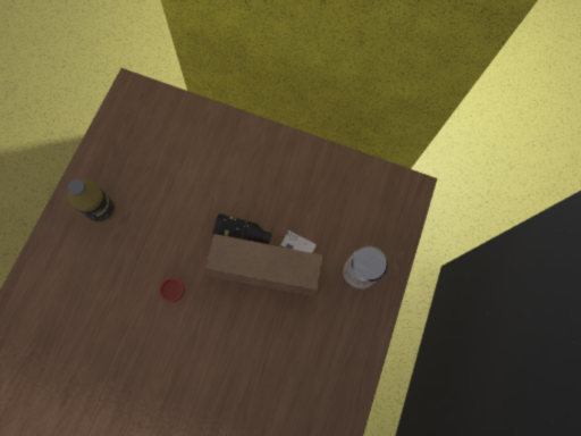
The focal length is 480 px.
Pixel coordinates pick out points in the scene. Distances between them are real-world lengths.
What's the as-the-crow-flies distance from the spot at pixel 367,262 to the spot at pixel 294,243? 186 millimeters.
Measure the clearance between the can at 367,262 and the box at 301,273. 56 millimeters.
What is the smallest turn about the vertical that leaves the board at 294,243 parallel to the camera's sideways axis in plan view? 27 degrees.
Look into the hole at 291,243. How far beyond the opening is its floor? 5 millimeters.
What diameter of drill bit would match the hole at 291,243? 19 millimeters.
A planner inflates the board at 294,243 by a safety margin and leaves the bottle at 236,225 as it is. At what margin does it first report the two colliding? 24 millimeters.
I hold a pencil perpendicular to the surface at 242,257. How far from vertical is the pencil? 0 degrees.
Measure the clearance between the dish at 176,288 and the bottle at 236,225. 116 millimeters.
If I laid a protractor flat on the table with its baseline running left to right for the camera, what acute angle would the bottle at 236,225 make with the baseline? 14 degrees.
